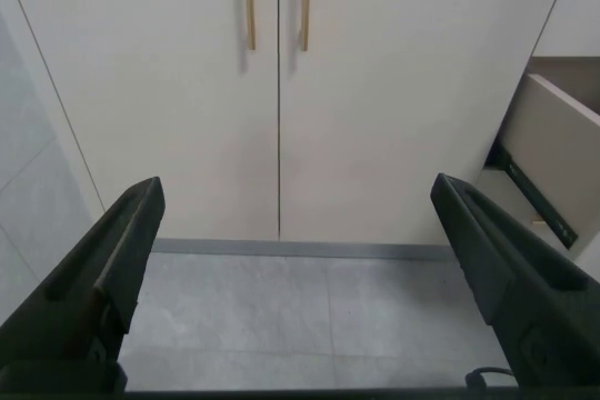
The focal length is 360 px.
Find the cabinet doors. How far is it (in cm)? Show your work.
Position in the image: (275, 111)
Edge pixels: (69, 120), (277, 120)
Size in pixels = 277 - 69 = 208 px
True size: about 39.2 cm
Distance from the camera = focal length * true size / size in pixels = 360 * 39.2 / 208 = 67.8 cm
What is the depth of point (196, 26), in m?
0.563
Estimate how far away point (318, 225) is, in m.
0.843
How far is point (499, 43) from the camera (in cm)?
55.9
